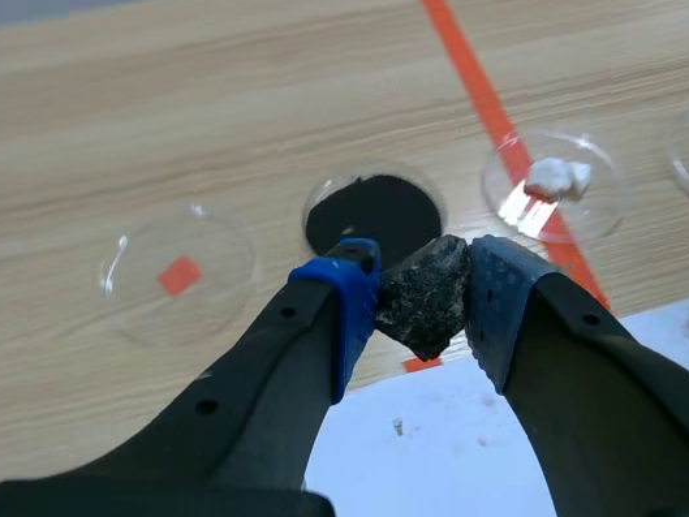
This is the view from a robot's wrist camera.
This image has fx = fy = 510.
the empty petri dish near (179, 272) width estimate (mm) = 88
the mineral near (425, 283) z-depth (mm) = 140
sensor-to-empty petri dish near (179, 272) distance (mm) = 306
